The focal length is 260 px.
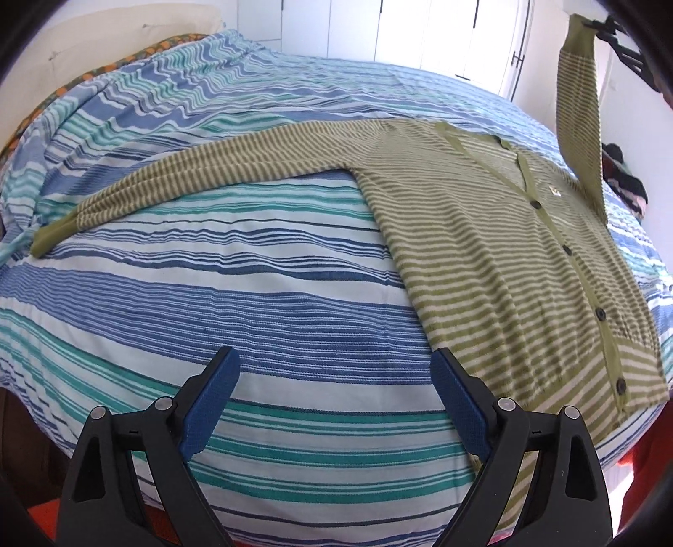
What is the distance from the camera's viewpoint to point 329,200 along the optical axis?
224 mm

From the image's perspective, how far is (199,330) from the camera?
0.132m

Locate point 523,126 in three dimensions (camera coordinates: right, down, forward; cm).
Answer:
(66.2, -52.8, 60.3)

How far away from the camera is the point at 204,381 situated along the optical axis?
0.080 m

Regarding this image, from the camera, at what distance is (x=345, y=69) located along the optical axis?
33.55 inches

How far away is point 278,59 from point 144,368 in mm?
1303

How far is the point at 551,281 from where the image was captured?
174mm

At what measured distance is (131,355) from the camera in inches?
4.52

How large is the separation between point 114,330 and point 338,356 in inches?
5.80

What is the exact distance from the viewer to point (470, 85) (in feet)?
3.530

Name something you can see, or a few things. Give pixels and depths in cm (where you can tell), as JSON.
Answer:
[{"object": "white wardrobe doors", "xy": [420, 30]}, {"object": "striped bedspread", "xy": [236, 269], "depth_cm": 16.5}, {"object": "bed", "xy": [252, 294], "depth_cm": 15.2}]

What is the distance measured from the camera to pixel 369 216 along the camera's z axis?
0.211 meters

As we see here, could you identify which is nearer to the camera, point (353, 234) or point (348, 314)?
point (348, 314)

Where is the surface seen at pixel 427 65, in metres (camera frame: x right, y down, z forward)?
(0.787, -1.774, 1.507)

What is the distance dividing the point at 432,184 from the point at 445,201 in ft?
0.109

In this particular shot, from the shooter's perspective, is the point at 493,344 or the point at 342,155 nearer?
the point at 493,344

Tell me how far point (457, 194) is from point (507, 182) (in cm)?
12.8

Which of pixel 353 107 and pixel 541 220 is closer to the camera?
pixel 541 220
